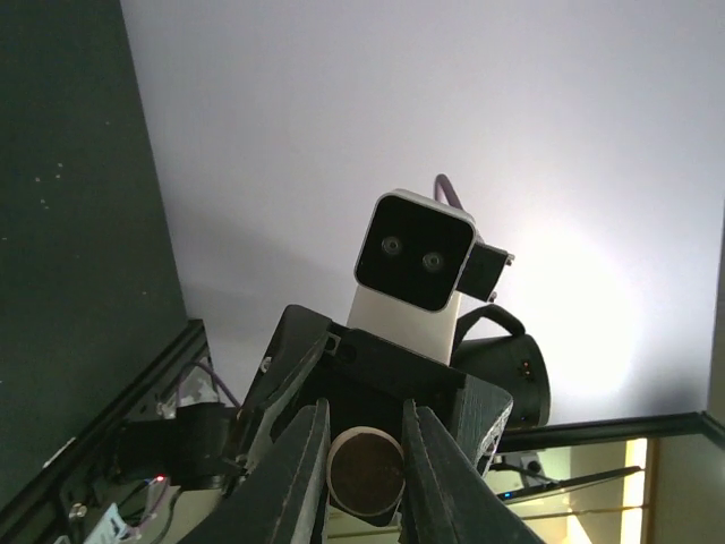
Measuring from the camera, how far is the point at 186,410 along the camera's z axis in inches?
19.10

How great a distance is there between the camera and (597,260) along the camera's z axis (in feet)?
2.508

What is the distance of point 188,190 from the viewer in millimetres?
730

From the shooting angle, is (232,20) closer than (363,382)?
No

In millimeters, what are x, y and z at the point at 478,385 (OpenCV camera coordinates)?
(43, 41, 165)

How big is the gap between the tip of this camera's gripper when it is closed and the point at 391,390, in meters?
0.085

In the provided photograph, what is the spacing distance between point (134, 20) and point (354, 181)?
0.410 metres

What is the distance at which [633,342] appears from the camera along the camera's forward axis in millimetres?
809

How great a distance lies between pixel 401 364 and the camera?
17.9 cm

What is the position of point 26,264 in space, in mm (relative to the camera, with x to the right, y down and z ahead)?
(-304, -9, 395)

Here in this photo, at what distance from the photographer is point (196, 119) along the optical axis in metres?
0.703

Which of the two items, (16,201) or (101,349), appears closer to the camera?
(16,201)

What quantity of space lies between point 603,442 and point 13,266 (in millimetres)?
952

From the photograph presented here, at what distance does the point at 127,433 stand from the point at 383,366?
1.402ft

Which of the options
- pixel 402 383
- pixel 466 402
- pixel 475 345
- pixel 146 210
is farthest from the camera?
pixel 146 210

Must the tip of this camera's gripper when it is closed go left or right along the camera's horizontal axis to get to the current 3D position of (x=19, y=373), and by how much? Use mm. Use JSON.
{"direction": "left", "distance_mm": 296}

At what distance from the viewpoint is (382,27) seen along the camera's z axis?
0.673 m

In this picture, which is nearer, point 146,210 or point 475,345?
point 475,345

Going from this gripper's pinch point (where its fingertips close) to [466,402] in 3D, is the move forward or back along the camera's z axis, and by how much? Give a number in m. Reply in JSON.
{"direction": "forward", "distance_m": 0.055}

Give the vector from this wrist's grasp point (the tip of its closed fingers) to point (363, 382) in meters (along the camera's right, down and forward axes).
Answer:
(-0.001, 0.011, 0.086)

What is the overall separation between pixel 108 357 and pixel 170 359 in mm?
142

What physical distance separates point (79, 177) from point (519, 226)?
633mm

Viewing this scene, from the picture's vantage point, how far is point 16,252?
38.5 cm

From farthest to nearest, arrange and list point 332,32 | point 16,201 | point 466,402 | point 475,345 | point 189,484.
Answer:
1. point 332,32
2. point 189,484
3. point 16,201
4. point 475,345
5. point 466,402

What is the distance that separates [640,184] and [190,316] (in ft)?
2.627

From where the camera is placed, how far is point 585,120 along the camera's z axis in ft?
2.314

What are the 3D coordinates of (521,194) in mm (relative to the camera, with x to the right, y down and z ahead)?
(260, -133, 735)
